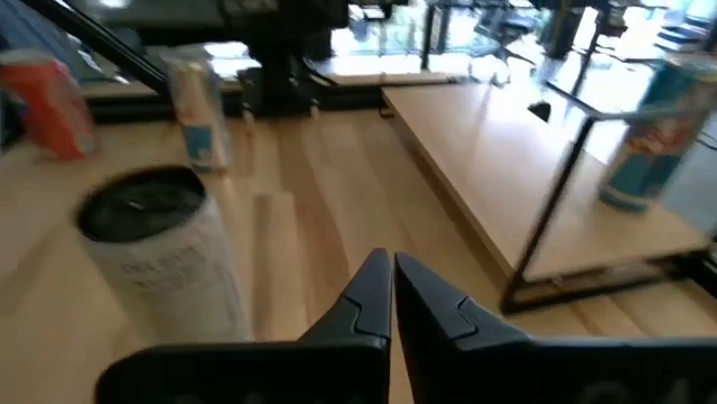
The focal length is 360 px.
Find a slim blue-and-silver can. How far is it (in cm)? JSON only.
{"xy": [193, 76], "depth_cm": 38.4}
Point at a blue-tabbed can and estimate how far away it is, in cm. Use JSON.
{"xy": [658, 140], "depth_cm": 30.4}
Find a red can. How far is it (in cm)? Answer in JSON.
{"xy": [36, 76], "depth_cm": 39.8}
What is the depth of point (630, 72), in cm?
362.7
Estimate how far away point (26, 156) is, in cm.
46.8
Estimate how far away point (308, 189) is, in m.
0.438
